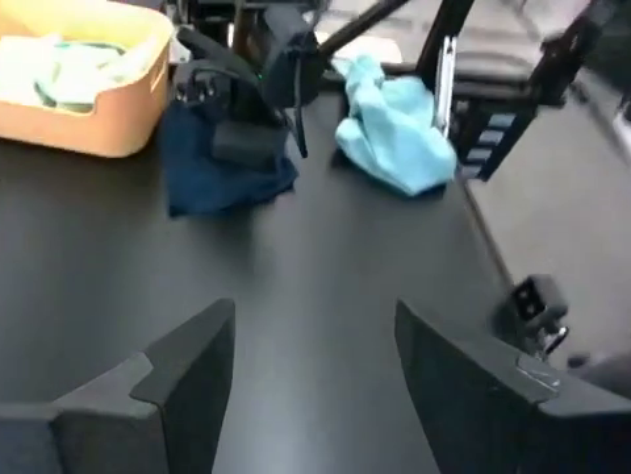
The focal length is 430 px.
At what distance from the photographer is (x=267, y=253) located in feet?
1.63

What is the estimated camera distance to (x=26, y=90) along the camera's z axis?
0.47m

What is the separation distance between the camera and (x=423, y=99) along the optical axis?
26.55 inches

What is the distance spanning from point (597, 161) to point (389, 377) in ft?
7.79

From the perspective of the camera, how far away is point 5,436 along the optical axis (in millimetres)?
33

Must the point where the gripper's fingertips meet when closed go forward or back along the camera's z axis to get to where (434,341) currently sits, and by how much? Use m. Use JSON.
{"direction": "back", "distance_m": 0.024}

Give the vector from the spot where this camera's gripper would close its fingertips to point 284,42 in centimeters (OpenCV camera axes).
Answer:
(-2.7, -18.5, 25.2)

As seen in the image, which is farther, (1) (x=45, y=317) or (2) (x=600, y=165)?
(2) (x=600, y=165)

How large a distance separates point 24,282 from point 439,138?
0.53 metres

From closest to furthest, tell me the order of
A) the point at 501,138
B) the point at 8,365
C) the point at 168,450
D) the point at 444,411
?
the point at 168,450 → the point at 444,411 → the point at 8,365 → the point at 501,138

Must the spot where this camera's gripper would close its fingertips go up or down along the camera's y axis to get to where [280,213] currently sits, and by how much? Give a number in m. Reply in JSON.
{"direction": "up", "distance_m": 0.049}

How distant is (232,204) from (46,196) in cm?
22.1

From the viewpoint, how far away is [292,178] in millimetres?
566

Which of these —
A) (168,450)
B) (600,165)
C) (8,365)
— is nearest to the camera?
(168,450)

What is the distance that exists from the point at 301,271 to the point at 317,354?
0.10m

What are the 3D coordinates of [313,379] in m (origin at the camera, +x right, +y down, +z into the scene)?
(-0.003, 0.140, 0.417)

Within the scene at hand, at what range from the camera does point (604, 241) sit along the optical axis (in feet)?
6.31

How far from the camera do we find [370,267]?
516 mm

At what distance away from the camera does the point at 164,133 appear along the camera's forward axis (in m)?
0.55

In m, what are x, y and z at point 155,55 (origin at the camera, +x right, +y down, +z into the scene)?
(-0.193, -0.218, 0.499)

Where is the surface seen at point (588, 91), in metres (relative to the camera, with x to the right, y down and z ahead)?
(1.662, -0.890, 2.750)

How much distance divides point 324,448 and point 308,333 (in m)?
0.11

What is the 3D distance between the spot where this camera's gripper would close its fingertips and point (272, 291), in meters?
0.36

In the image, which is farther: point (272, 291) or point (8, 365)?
point (272, 291)

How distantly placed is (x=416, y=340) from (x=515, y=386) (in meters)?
0.03

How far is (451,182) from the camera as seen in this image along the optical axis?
645 millimetres

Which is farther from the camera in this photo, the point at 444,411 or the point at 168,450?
the point at 444,411
